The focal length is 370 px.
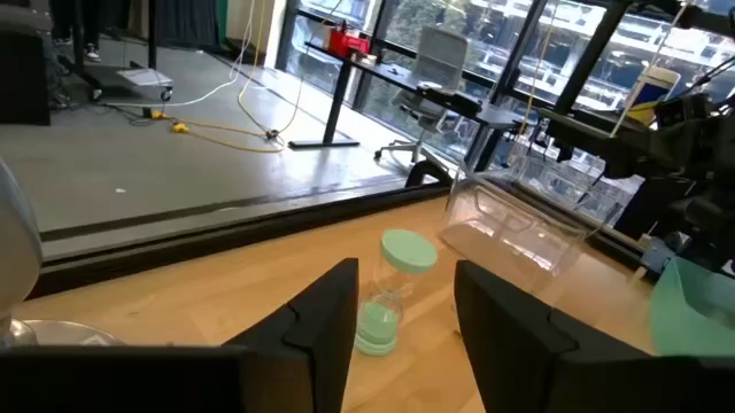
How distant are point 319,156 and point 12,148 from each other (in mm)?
1774

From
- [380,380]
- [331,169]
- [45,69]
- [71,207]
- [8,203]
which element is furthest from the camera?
[331,169]

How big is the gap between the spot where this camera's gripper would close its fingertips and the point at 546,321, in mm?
48

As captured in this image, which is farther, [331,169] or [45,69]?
[331,169]

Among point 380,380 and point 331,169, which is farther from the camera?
point 331,169

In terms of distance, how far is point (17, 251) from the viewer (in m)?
0.13

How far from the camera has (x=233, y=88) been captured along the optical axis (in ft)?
12.49

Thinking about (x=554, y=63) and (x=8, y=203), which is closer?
(x=8, y=203)

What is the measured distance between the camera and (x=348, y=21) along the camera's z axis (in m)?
4.12

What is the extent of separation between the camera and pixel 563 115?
44.01 inches

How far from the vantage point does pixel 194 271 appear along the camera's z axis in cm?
32.7

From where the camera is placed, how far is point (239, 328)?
0.29 meters

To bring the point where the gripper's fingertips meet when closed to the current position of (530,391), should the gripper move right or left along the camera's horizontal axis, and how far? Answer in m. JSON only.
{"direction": "right", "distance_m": 0.017}

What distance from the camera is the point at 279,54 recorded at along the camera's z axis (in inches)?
190.48

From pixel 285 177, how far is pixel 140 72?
166.0 centimetres

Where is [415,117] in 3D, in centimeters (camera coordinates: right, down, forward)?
(37.3, -78.4, 313.8)

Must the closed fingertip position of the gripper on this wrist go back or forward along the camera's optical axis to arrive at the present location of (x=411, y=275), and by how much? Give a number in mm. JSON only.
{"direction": "forward", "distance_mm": 161}

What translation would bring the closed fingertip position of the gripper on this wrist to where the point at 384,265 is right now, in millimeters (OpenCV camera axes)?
(0, 23, 173)

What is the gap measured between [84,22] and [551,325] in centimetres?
383.5

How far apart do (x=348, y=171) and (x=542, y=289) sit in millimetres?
2453

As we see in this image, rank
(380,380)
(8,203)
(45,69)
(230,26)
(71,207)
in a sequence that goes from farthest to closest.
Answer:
(230,26) → (45,69) → (71,207) → (380,380) → (8,203)

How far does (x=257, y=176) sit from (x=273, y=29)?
323.2cm

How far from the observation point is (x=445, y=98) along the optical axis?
6.609ft

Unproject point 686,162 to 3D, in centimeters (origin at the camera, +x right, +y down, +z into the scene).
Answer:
(38.8, -5.9, 45.3)

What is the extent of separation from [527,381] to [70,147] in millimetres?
2575

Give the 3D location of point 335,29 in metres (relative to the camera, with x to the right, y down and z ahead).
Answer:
(-0.243, -1.258, 2.568)

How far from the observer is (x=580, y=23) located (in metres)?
2.80
